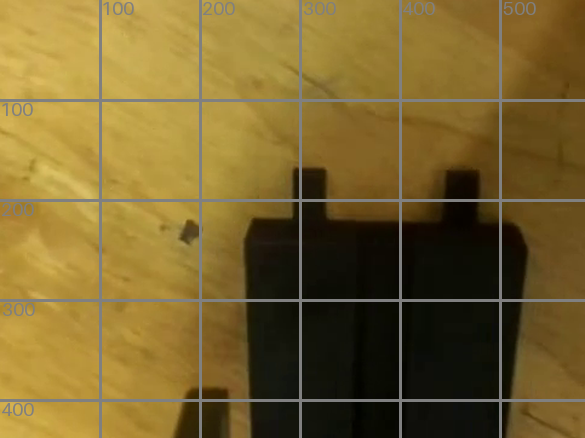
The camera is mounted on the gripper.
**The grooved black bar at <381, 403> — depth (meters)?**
The camera is separated from the grooved black bar at <381, 403> by 0.212 m.

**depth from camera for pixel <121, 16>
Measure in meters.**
Pixel <121, 16> is at a depth of 0.200 m.

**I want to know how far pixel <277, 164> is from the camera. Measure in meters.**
Along the camera's viewing axis, pixel <277, 164> is 0.210 m out.

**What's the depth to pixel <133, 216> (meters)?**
The depth at pixel <133, 216> is 0.217 m.

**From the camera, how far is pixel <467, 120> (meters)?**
In this image, the depth of pixel <467, 120> is roughly 0.202 m.

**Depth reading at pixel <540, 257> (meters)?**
The distance between the lens and pixel <540, 257> is 0.213 m.

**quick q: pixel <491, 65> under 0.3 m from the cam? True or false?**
true

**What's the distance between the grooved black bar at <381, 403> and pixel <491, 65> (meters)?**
As the crow flies, the grooved black bar at <381, 403> to pixel <491, 65> is 0.083 m.

